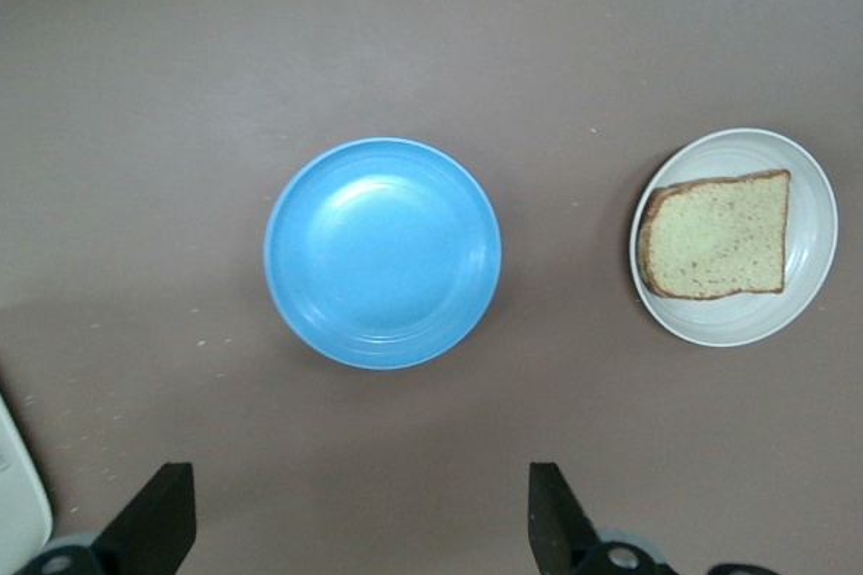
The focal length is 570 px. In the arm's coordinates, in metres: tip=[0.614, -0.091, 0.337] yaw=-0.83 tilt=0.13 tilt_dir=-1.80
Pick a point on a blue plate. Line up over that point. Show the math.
Blue plate: pixel (383, 246)
Spot straight below the gripper: (358, 255)
Gap right in the picture ~ 0.022 m
Gap up in the picture ~ 0.007 m
Picture right, in the arm's axes = (cos(yaw), sin(yaw)) = (cos(-0.83), sin(-0.83)) = (0.675, -0.738)
Picture up, in the arm's axes = (-sin(yaw), cos(yaw)) = (0.738, 0.675)
Move = gap right * picture right + gap up * picture up = 0.022 * (0.675, -0.738) + 0.007 * (0.738, 0.675) = (0.020, -0.012) m
New position = tip + move = (0.614, -0.091) + (0.020, -0.012) = (0.634, -0.103) m
Distance to move = sqrt(0.020**2 + (-0.012)**2) = 0.023 m
Already lined up (within 0.02 m)? 0.023 >= 0.02, so no
